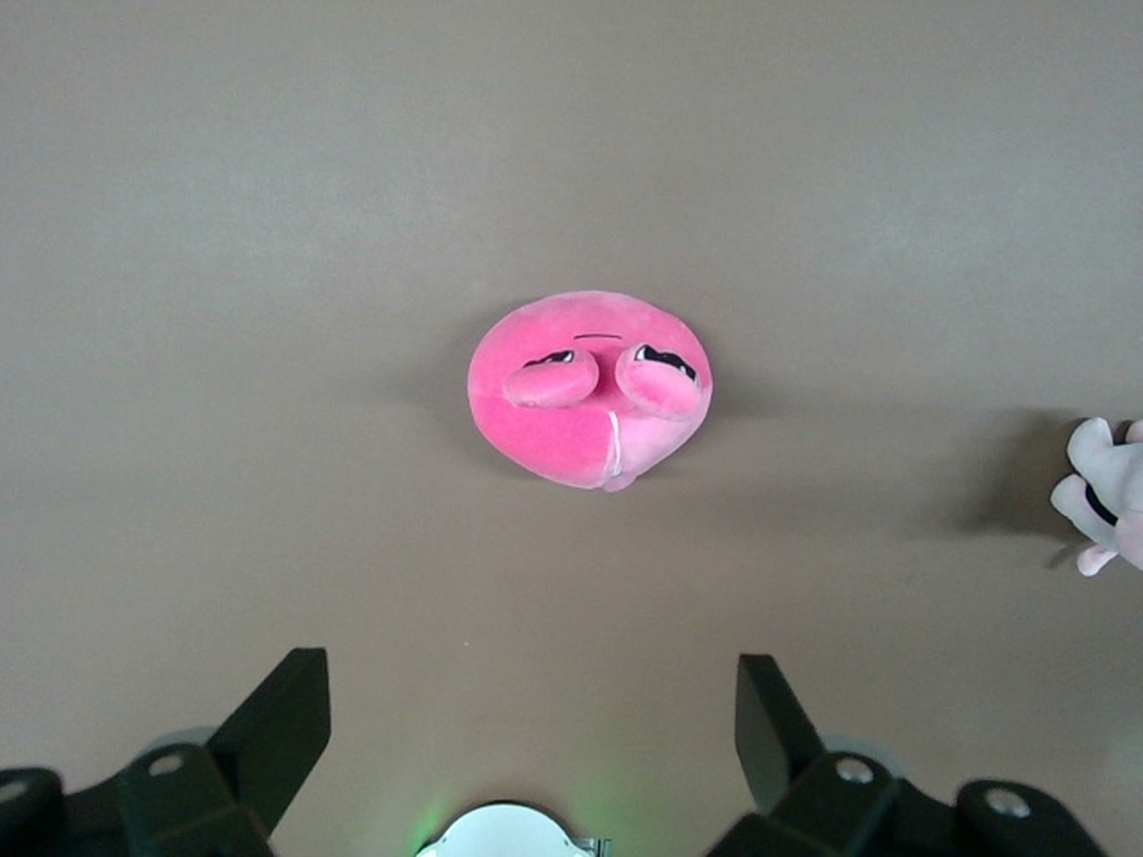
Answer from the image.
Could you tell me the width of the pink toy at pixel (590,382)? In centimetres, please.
17.1 centimetres
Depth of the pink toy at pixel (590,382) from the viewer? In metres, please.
0.431 metres
